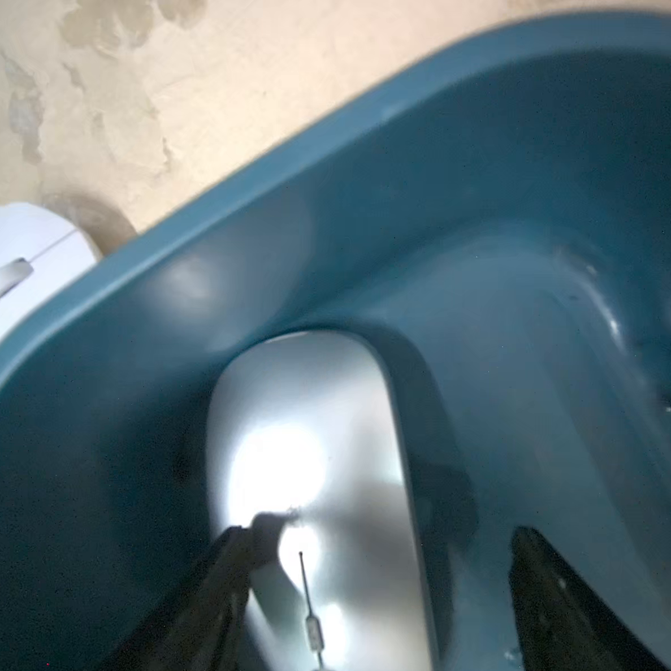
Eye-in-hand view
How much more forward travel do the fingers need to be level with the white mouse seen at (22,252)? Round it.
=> The white mouse seen at (22,252): 5 centimeters.
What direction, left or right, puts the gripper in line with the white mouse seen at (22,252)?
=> Easy: left.
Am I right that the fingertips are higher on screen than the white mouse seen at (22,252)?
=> No.
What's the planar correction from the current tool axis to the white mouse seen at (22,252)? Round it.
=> Move the gripper 11 centimeters to the left and 6 centimeters up.
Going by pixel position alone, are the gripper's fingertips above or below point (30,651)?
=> In the photo, the gripper's fingertips are above point (30,651).
